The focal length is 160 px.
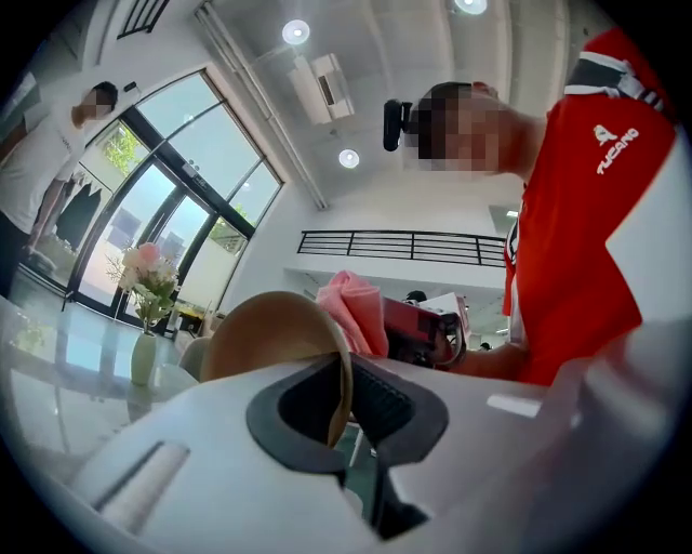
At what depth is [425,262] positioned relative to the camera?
123.86 inches

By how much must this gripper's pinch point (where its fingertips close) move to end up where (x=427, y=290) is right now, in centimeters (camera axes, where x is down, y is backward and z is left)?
(33.5, -329.5, -194.7)

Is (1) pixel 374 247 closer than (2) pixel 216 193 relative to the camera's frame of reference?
No

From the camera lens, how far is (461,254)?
3.06m

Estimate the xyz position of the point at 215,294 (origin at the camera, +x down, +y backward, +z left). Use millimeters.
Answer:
(425, -2740, 2448)

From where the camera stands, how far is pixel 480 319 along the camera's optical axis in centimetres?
405.1

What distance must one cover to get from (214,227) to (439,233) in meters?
4.71

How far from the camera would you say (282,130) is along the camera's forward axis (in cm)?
282.4

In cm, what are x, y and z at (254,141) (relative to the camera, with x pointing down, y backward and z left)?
(-307.5, -291.7, 199.5)

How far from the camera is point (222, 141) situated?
7.466ft

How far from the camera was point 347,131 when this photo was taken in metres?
3.48

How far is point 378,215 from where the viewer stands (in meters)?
4.12

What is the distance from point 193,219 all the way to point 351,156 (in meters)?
3.60

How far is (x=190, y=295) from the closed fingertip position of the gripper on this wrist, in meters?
3.44

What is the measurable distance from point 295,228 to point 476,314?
570.5 cm

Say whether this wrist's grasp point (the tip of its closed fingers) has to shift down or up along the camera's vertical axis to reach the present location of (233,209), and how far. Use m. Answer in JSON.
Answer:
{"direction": "up", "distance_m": 1.333}

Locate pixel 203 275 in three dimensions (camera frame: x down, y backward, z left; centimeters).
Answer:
(4.0, -249.7, 251.8)

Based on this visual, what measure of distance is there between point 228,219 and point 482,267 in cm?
518.5

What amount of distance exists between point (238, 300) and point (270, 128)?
393.3 cm

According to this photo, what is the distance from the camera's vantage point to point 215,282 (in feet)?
8.93

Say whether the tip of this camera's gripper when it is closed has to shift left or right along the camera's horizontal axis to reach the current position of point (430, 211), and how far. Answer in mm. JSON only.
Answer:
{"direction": "right", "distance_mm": 2281}

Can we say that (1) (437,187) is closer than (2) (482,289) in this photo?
No

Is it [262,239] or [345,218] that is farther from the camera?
[345,218]

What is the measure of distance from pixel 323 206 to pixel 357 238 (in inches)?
68.63

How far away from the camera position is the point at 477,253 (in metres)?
2.92
